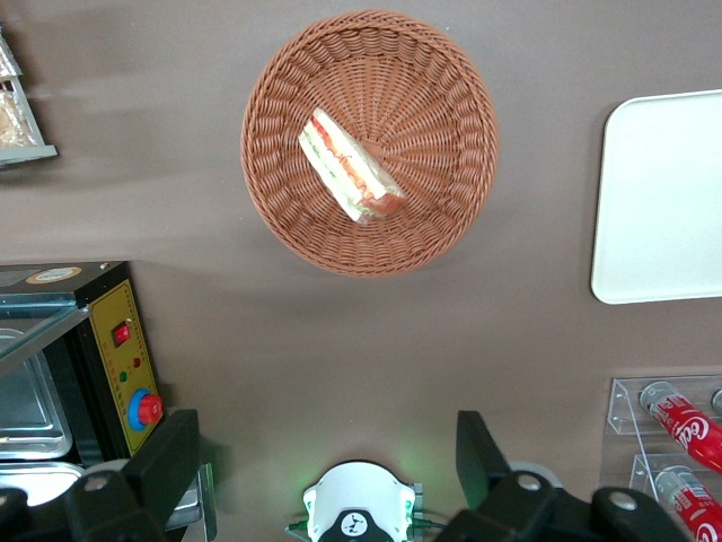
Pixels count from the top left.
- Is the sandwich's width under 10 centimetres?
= yes
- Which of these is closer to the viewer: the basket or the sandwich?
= sandwich
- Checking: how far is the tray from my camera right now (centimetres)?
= 55.9
